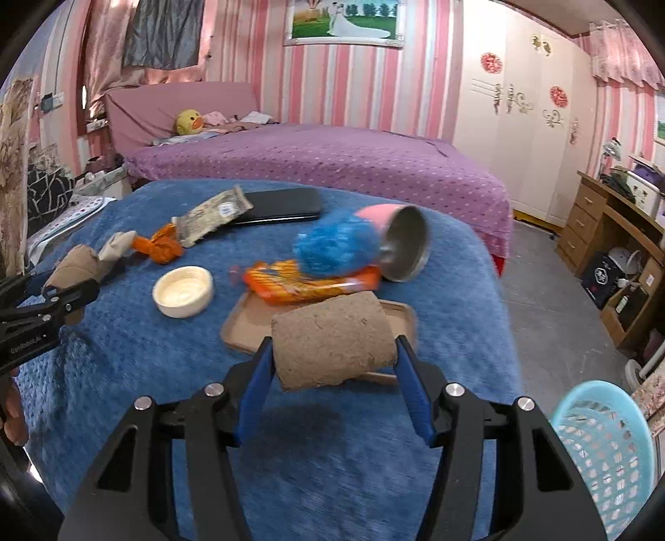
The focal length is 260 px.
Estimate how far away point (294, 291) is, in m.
0.207
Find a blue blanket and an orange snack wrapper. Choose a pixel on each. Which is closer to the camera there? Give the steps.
Blue blanket: at (336, 462), depth ≈ 12.0 cm
Orange snack wrapper: at (278, 282), depth ≈ 21.9 cm
Comparison: 12.0 < 21.9
Closer to the camera: blue blanket
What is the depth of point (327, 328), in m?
0.117
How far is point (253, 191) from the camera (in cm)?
41.9
